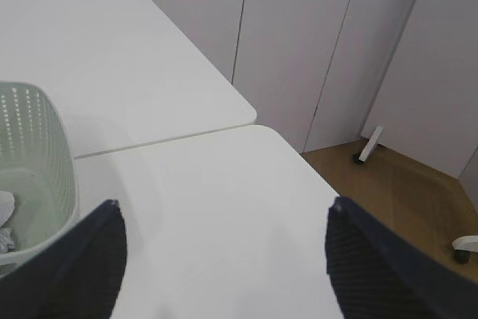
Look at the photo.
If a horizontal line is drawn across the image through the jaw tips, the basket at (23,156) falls above it.
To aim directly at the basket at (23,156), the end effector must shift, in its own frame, down.
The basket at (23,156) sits 34 cm from the gripper's fingertips.
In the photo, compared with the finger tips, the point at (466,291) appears lower.
